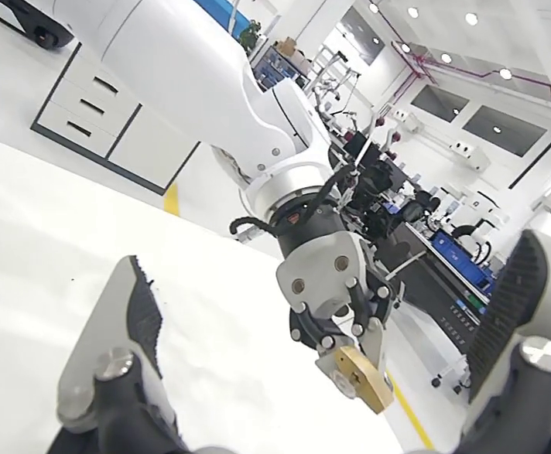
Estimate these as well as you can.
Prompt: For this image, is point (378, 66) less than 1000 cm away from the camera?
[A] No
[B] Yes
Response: B

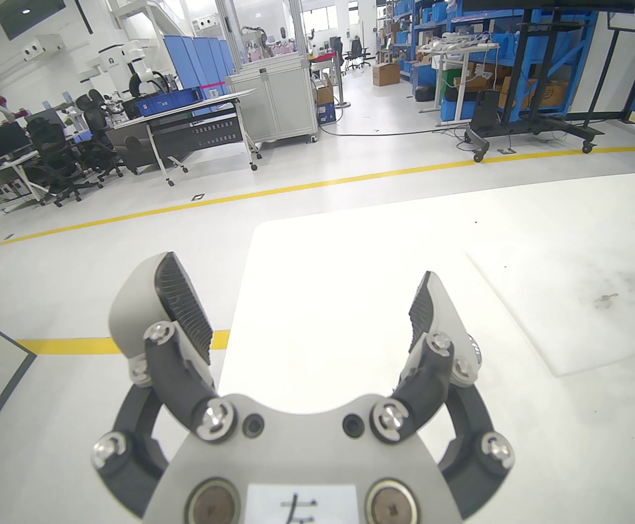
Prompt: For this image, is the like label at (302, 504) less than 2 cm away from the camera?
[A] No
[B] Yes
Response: A

